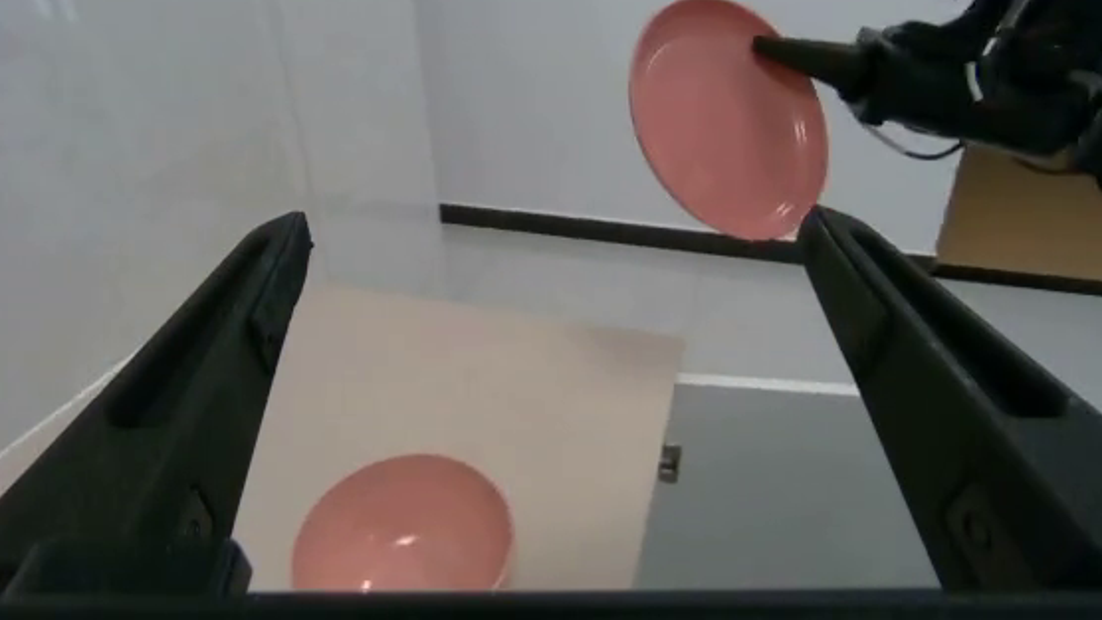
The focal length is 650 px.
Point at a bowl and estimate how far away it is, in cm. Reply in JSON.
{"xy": [401, 525], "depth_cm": 49.3}
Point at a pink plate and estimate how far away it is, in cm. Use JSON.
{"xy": [722, 115], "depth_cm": 48.3}
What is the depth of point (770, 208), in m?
0.462
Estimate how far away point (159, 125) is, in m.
0.690
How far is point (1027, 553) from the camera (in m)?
0.072
